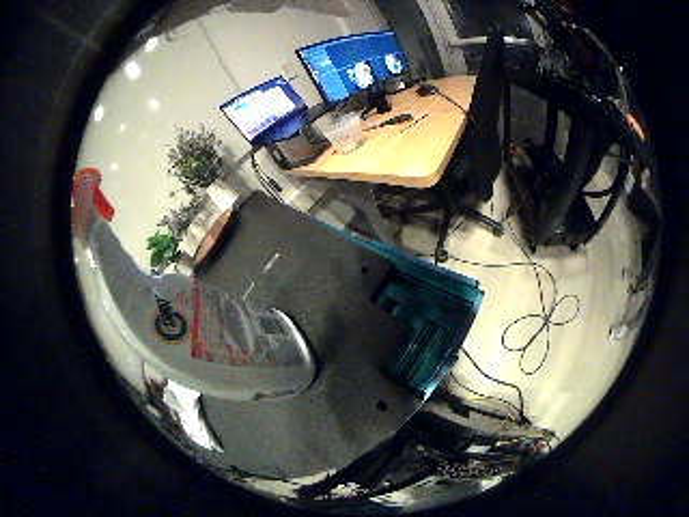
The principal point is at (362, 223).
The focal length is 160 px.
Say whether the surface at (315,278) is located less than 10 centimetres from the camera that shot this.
No.
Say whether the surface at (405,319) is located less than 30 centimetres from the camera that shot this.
Yes.
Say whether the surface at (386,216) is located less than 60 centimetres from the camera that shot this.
No.
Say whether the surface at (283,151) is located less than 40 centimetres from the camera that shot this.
No.
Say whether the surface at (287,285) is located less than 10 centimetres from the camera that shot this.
No.
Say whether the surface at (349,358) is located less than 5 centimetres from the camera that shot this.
No.
